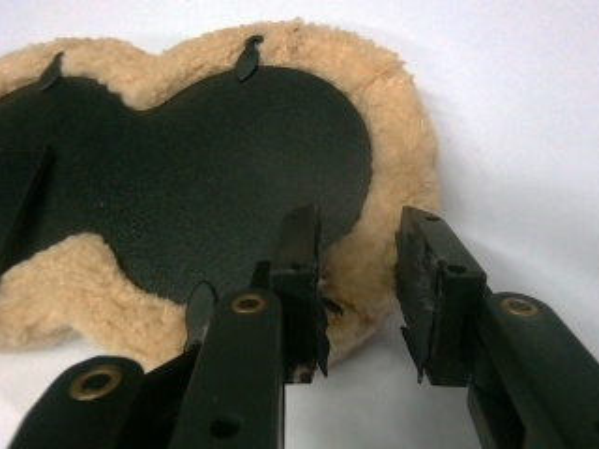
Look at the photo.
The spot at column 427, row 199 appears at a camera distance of 4 in.
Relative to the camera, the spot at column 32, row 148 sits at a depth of 6 in.
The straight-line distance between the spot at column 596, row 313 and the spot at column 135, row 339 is 5 in.
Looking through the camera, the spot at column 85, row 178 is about 6 in away.
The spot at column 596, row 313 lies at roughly 4 in from the camera.
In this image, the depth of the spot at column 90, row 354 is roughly 5 in.
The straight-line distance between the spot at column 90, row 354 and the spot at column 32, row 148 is 3 in.
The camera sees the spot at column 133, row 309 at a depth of 4 in.
